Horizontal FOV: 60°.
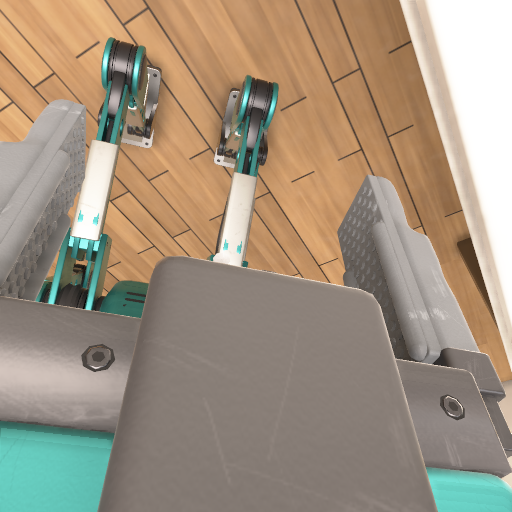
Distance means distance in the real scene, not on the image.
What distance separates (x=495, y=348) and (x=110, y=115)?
1.79 meters

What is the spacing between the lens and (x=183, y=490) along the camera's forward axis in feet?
0.12

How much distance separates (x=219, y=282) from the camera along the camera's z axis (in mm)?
54

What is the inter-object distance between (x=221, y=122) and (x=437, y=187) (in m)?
0.64

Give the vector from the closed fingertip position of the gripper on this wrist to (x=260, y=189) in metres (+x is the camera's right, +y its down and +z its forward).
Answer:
(0.023, -0.163, 1.111)

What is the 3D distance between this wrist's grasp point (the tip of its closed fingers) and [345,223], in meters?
0.05

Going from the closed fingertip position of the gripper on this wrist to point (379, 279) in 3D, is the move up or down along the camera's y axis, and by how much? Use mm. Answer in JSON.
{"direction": "down", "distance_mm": 35}

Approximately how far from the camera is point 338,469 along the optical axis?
0.04 metres

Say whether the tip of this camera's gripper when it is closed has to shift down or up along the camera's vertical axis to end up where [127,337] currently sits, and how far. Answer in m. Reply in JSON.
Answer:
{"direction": "down", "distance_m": 0.041}

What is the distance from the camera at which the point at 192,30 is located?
3.196ft

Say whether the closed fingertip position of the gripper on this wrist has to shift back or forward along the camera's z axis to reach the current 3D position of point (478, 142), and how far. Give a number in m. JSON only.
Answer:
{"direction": "forward", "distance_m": 0.193}

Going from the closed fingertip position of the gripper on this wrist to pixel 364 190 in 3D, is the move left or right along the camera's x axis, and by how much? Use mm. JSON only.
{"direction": "right", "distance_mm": 48}

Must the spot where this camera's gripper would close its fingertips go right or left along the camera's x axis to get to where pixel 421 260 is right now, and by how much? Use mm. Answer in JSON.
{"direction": "right", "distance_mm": 57}

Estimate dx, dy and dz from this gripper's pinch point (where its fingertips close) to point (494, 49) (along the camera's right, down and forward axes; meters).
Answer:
(0.173, -0.112, 0.144)

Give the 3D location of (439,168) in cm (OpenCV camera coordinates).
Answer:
(51.1, -24.3, 122.5)

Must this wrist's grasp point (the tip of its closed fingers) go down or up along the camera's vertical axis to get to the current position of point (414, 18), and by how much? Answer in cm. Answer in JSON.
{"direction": "up", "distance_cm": 15.0}

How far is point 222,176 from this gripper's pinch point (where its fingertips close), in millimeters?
1100

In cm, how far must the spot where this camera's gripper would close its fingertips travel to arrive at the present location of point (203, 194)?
114.0

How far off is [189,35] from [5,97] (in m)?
0.48

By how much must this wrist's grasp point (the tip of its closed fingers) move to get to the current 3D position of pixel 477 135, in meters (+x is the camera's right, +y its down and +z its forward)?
(0.183, -0.066, 0.188)
